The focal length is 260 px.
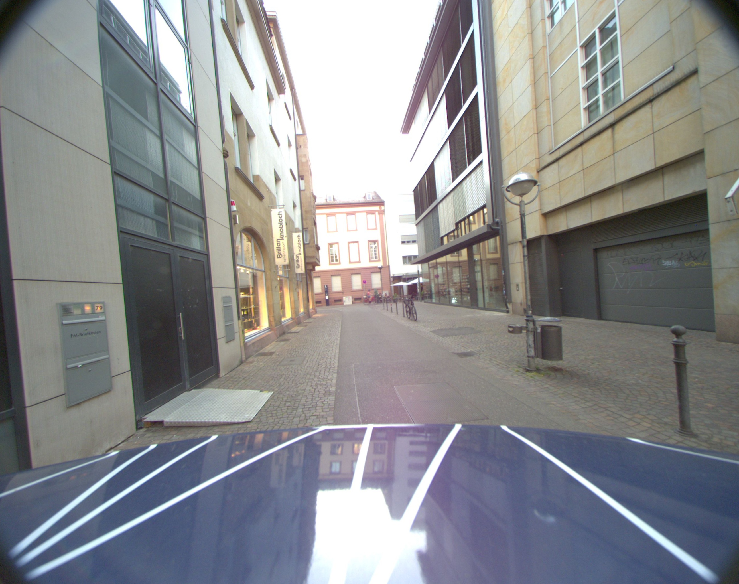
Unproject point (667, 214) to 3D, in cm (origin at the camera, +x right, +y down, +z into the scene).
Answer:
(720, -194, 631)

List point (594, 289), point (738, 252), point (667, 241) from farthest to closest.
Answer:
1. point (594, 289)
2. point (667, 241)
3. point (738, 252)

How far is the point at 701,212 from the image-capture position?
5.68 m

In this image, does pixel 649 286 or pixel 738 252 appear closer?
pixel 738 252

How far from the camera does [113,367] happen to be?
2.85 metres

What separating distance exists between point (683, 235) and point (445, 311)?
10650mm

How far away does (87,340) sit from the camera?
2583mm

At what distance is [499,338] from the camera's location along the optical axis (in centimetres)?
794

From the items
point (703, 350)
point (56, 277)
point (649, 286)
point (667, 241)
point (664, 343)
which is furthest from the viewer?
point (649, 286)

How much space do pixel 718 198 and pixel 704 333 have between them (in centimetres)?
304

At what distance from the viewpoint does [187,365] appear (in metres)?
4.20

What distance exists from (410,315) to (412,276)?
23513mm

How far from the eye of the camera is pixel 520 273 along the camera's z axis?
35.3ft

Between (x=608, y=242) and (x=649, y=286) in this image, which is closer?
(x=649, y=286)

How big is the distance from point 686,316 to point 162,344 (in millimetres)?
10797

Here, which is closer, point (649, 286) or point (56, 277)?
point (56, 277)

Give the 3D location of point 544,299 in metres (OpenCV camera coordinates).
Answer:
(6.73, 0.18, 10.05)

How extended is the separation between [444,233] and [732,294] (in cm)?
1416

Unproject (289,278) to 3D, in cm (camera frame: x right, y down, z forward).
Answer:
(-416, -84, 1325)

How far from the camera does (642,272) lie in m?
7.01

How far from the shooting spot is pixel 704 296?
19.2 feet

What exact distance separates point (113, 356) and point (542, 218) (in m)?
11.8

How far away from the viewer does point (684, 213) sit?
600 centimetres
